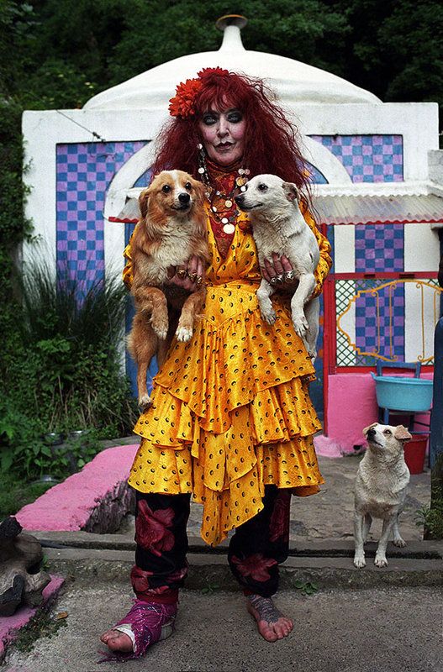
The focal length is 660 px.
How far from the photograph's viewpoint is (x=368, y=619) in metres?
2.62

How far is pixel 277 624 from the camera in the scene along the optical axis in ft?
8.15

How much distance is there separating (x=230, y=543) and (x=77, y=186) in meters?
5.60

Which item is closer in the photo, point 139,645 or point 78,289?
point 139,645

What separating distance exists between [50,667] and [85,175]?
19.5 ft

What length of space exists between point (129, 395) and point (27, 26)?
5.82 metres

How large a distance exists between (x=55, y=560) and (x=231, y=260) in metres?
1.58

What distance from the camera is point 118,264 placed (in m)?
7.22

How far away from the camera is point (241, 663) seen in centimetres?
232

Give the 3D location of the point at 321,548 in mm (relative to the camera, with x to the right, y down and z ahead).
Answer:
(473, 1003, 3115)

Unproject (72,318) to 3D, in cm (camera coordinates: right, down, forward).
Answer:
(-151, -17, 668)

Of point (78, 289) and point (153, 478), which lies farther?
point (78, 289)

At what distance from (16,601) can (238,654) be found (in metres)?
0.85

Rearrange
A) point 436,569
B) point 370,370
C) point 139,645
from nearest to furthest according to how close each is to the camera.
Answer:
point 139,645
point 436,569
point 370,370

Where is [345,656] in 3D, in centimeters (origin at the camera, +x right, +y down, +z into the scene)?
(45, 115, 236)

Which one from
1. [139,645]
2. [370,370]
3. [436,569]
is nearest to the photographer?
[139,645]

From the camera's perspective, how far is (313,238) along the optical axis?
2.47 metres

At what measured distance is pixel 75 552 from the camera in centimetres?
301

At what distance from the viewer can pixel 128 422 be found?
665 cm

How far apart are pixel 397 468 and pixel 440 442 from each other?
337 mm

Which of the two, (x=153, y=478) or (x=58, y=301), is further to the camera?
(x=58, y=301)

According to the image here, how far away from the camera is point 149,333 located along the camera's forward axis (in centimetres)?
250

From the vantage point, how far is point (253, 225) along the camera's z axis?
2.43 m
